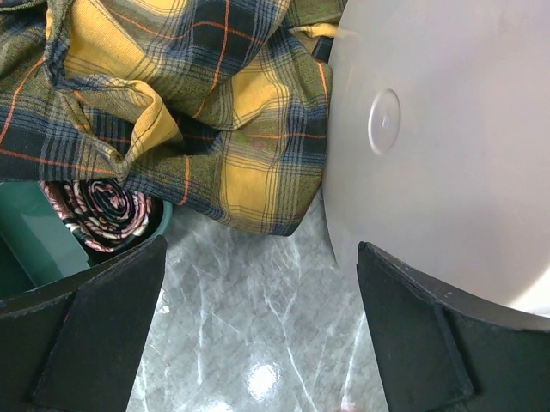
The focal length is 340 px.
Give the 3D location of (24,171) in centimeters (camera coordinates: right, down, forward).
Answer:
(-13.9, -2.1, 18.6)

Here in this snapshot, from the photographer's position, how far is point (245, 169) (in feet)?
0.877

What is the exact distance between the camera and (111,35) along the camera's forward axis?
0.175 metres

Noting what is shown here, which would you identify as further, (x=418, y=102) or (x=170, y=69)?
(x=170, y=69)

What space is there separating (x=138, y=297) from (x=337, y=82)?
21.6cm

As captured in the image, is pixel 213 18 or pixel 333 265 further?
pixel 333 265

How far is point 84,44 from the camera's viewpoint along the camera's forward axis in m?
0.175

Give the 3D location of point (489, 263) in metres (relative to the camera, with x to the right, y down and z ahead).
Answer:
(0.078, 0.020, 0.120)

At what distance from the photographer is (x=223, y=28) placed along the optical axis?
0.206m

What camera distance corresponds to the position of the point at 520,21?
109mm

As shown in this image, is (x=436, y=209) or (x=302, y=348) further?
(x=302, y=348)

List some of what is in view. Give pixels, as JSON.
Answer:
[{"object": "plaid cloth", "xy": [172, 111]}]

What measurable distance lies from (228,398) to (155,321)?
0.088m

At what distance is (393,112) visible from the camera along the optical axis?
0.604 feet

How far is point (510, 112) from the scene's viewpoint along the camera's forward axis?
0.367 feet

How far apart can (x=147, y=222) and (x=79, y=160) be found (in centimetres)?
5.3

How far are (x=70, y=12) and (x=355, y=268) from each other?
0.221 meters

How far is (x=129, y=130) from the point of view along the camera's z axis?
20.2 cm
